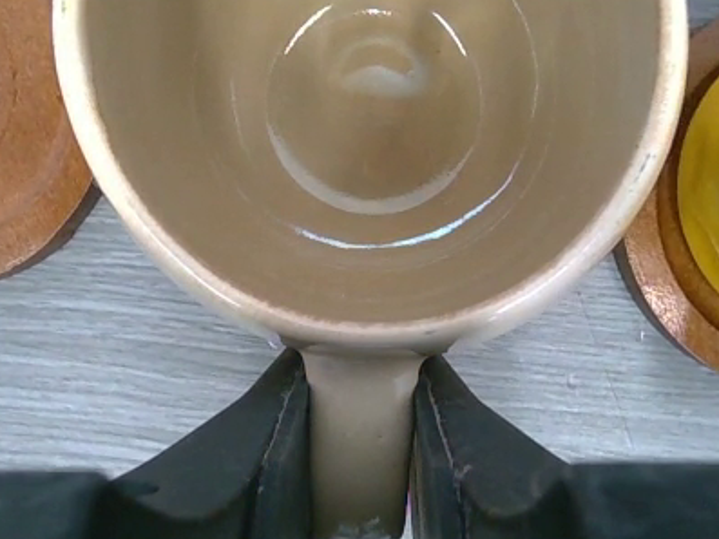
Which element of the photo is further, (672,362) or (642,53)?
(672,362)

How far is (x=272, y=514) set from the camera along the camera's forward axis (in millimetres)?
85

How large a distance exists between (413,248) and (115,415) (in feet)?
0.36

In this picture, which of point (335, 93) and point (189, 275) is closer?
point (189, 275)

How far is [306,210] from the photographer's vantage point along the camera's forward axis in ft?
0.54

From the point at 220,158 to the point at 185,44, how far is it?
2.3 centimetres

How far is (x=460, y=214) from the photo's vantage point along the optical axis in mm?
154

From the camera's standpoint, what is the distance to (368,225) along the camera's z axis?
164 millimetres

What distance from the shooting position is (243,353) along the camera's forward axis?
0.665 feet

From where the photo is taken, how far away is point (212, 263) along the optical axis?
103 millimetres

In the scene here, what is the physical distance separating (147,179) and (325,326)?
0.04m

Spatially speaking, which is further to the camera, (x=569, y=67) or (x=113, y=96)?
(x=569, y=67)

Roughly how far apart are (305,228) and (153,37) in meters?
0.05

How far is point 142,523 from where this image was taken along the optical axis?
0.04 metres

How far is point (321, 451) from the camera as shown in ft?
0.39

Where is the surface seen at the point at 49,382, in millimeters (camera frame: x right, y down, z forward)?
(-89, 32, 204)

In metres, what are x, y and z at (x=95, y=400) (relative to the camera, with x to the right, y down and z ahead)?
(-0.076, 0.038, 0.204)

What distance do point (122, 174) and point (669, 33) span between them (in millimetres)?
77

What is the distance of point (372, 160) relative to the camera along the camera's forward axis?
170mm

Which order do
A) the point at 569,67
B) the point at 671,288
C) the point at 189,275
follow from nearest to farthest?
the point at 189,275, the point at 569,67, the point at 671,288

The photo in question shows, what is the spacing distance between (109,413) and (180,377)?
0.076 feet

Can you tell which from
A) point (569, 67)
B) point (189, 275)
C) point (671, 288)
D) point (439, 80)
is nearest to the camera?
point (189, 275)

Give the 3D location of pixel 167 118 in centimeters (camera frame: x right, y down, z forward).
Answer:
(-3.3, -2.6, 12.4)
